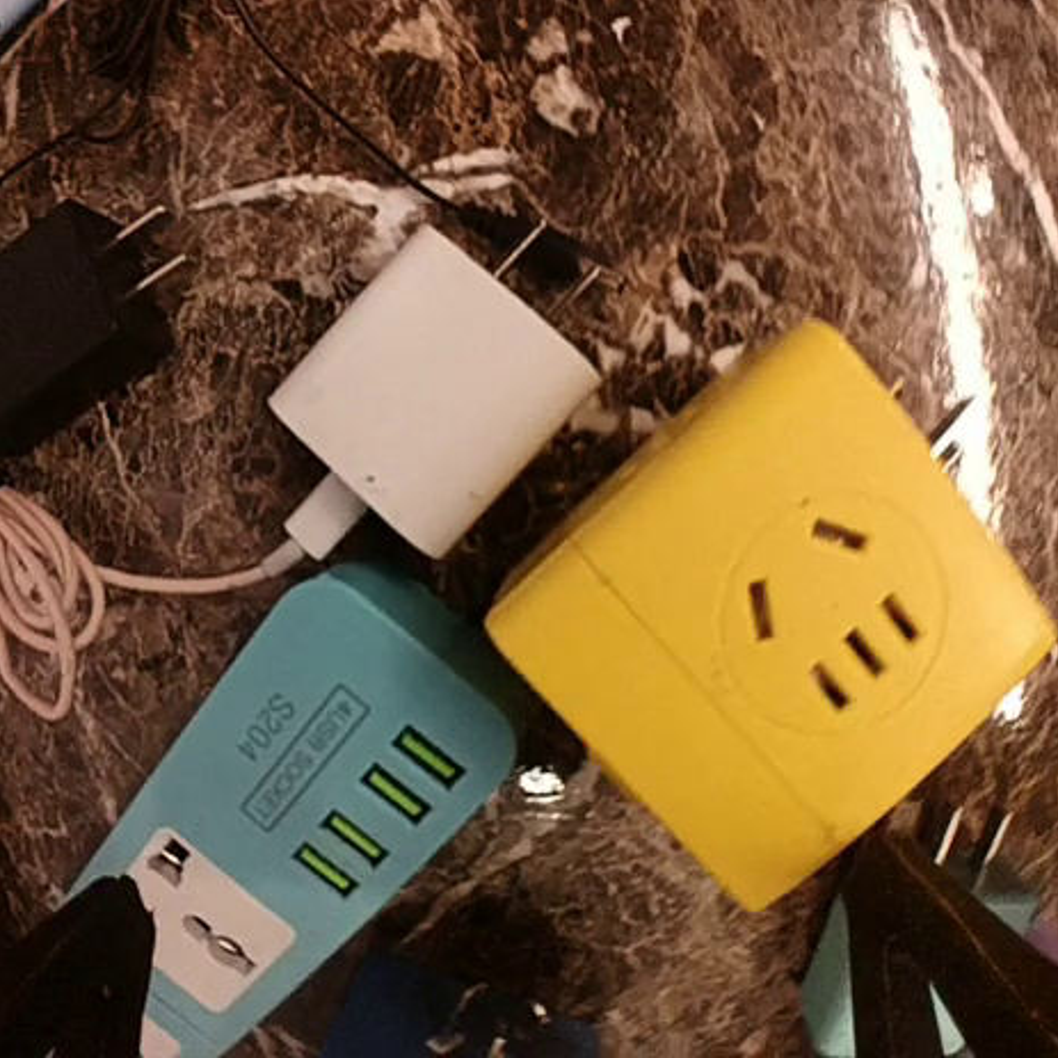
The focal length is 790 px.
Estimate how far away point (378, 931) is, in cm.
16.4
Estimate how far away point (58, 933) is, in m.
0.072
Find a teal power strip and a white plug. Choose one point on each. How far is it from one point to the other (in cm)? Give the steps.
Teal power strip: at (353, 736), depth ~ 12.9 cm
White plug: at (435, 389), depth ~ 12.8 cm
Offset in the image plane ~ 6.0 cm
Depth offset = 12.9 - 12.8 = 0.1 cm
Straight-line distance = sqrt(offset in the image plane**2 + depth offset**2) = sqrt(6.0**2 + 0.1**2) = 6.0 cm
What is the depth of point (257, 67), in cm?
15.5
